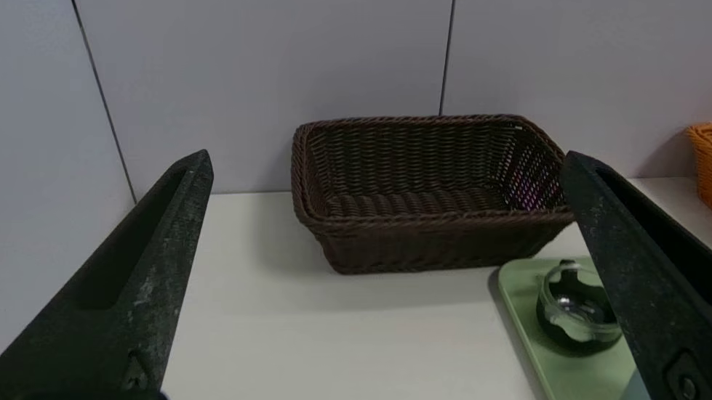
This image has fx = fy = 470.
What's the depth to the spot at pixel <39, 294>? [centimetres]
About 42.3 cm.
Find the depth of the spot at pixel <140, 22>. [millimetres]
Around 481 mm.
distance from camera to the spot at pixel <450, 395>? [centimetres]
The spot at pixel <450, 395> sits about 40.2 cm away.
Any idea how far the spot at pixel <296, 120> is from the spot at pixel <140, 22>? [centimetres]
I get 20.2 cm.
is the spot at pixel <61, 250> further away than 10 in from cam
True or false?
true
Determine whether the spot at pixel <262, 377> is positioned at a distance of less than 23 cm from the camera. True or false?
false
